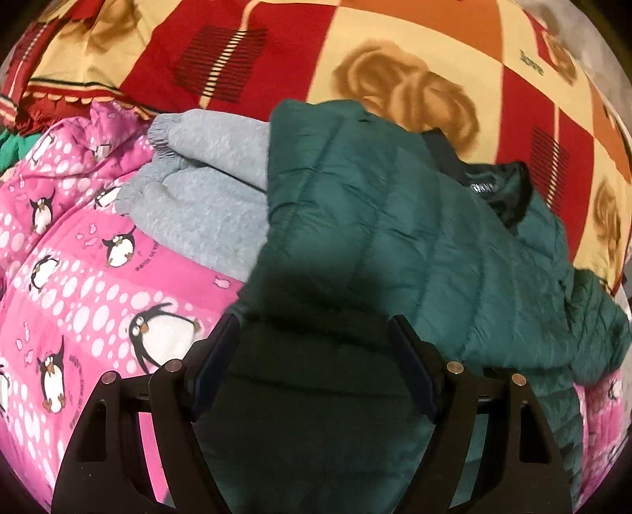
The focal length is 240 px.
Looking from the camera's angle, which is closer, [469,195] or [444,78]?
[469,195]

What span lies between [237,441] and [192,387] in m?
0.057

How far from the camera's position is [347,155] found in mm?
155

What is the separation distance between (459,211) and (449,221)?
0.054 ft

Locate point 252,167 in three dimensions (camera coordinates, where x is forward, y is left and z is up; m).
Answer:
(0.225, 0.061, 0.091)

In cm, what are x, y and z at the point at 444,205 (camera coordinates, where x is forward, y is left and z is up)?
(15.8, -9.6, 3.9)

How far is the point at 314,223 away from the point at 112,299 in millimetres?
169

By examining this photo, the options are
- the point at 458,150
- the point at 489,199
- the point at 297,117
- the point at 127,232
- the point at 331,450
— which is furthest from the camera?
the point at 458,150

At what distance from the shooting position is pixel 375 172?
0.154 metres

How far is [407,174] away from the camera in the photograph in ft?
0.528

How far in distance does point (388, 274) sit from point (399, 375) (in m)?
0.064

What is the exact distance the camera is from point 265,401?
10.8cm

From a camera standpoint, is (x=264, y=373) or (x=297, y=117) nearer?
(x=264, y=373)

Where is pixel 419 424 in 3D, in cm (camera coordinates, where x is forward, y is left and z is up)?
(11.1, -6.4, -9.9)

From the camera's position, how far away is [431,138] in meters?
0.233

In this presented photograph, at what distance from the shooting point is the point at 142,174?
21.9 centimetres

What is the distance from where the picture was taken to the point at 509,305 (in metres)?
0.130

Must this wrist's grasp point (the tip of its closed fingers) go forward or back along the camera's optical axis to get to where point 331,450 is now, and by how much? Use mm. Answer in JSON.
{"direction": "back", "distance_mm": 34}

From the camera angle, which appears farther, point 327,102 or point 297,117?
point 327,102

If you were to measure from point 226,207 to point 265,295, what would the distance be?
4.13 inches

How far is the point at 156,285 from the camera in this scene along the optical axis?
0.160 metres

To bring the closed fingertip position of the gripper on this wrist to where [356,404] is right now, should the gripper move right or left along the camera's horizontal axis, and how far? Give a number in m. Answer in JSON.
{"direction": "right", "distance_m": 0.024}

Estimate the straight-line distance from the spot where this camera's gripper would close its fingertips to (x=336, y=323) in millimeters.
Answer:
17

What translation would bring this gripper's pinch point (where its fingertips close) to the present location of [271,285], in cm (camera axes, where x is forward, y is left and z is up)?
(1.4, 2.5, 1.9)

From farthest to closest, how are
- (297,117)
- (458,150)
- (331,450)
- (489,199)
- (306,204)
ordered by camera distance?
(458,150) → (489,199) → (297,117) → (306,204) → (331,450)

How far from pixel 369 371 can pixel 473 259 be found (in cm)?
10.3

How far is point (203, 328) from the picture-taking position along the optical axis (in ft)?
0.488
